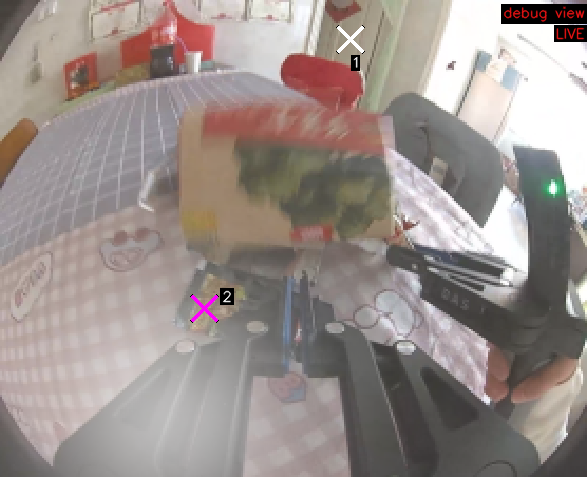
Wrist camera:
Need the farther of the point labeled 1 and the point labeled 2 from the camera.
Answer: point labeled 1
